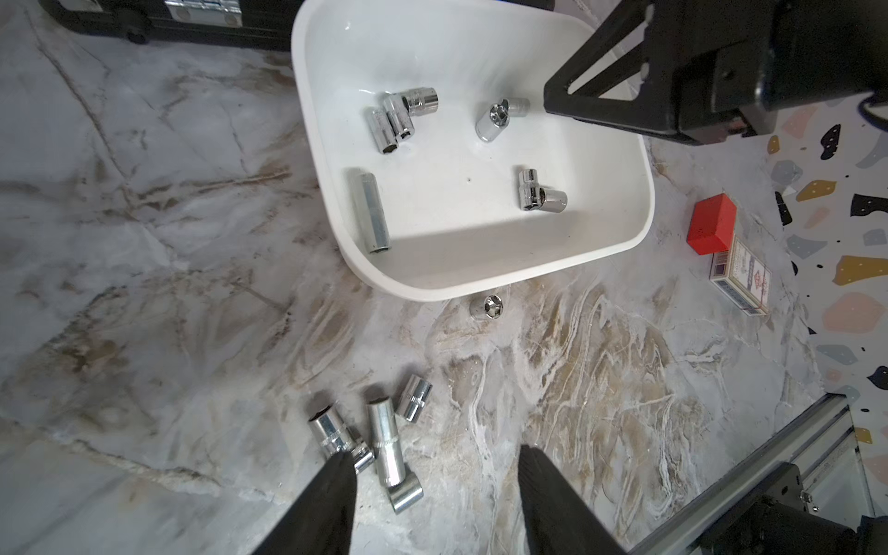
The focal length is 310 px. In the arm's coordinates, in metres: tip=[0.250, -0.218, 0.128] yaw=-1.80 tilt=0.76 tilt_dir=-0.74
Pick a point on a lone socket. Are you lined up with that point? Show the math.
Lone socket: at (486, 306)
Where the gripper would land, going straight down: (367, 407)
Offset right in the picture ≈ 0.082 m
Offset up in the picture ≈ 0.060 m
Picture right, in the arm's axes = (cos(yaw), sin(yaw)) = (cos(-1.80), sin(-1.80)) = (-0.227, -0.974)
Picture up, in the arm's axes = (-sin(yaw), cos(yaw)) = (0.974, -0.227)
Move = offset right · picture right + offset up · picture up = 0.082 · (-0.227, -0.974) + 0.060 · (0.974, -0.227) = (0.040, -0.093) m
Target = tip + move = (0.250, -0.218) + (0.040, -0.093) = (0.290, -0.311) m
Distance to move = √(0.040² + (-0.093)²) = 0.101 m
Lined up (within 0.02 m)? 0.101 ≥ 0.02, so no
